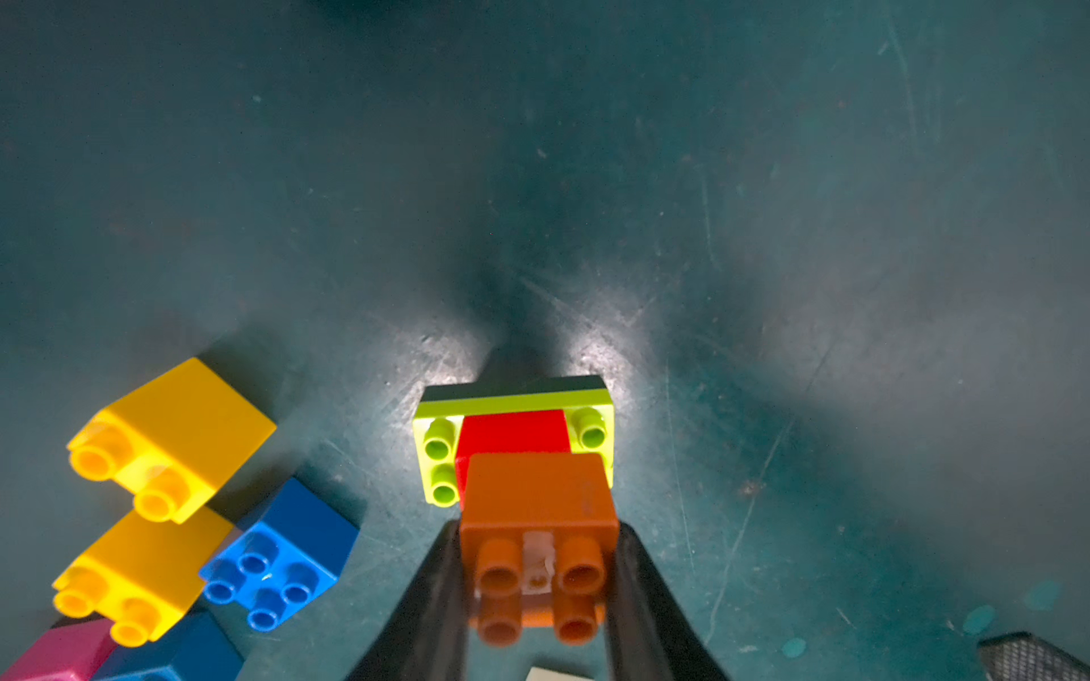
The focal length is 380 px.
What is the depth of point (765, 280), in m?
0.115
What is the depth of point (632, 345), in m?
0.120
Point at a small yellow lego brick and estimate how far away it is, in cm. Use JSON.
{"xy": [179, 433], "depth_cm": 10.2}
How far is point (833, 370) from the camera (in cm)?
12.5
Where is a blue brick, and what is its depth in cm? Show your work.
Location: (281, 563)
Edges: (243, 532), (320, 595)
Size in pixels = √((320 − 243)² + (595 − 532)²) = 99 px
Physical size ≈ 3.1 cm
Depth = focal length × physical size / size in pixels = 380 × 3.1 / 99 = 11.9 cm
